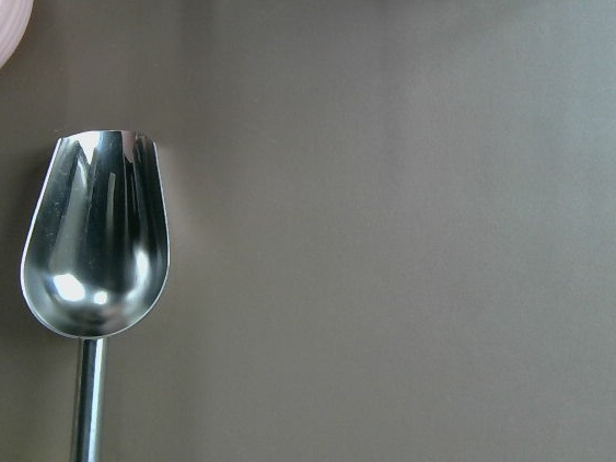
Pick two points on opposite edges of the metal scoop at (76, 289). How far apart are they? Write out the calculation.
True size ~ 9.1 cm
Endpoints: (19, 274), (150, 310)
Apparent size = sqrt((150 - 19)**2 + (310 - 274)**2) = 136 px
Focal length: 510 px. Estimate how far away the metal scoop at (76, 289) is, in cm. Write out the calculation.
Depth = focal length * true size / apparent size = 510 * 9.1 / 136 = 34.1 cm
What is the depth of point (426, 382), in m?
0.371
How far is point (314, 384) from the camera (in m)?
0.371
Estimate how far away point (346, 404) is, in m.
0.370
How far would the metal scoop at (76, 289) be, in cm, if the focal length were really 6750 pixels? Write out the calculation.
Depth = focal length * true size / apparent size = 6750 * 9.1 / 136 = 451.7 cm
